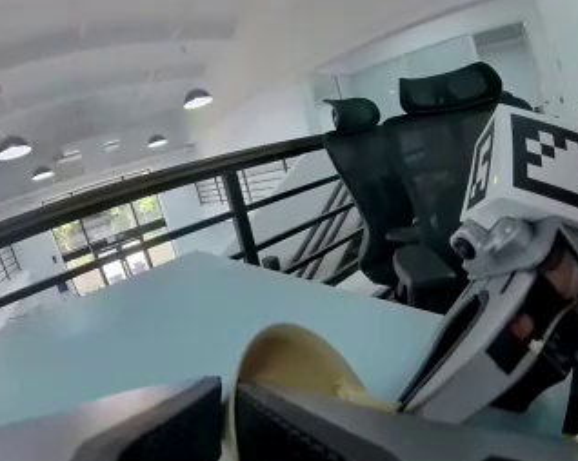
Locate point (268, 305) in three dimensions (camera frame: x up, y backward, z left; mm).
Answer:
(-107, -382, 28)

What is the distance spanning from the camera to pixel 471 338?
13.8 centimetres

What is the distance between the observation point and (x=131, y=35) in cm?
314.9

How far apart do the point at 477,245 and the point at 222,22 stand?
16.819ft

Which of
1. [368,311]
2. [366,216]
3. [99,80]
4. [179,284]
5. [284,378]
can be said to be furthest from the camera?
[99,80]

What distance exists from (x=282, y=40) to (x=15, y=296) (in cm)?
475.1

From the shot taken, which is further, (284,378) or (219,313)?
(219,313)

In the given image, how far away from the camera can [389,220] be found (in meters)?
1.100

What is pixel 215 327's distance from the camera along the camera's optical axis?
346mm

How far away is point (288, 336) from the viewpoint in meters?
0.137

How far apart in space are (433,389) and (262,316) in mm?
255

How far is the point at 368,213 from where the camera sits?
1.056 meters

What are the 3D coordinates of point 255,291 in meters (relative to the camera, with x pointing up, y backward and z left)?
(-0.099, -0.435, 0.053)

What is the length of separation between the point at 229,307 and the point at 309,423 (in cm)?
34.5

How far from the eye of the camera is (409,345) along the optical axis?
0.256 m

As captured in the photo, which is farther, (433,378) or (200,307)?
(200,307)

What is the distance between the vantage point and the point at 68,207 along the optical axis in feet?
1.968
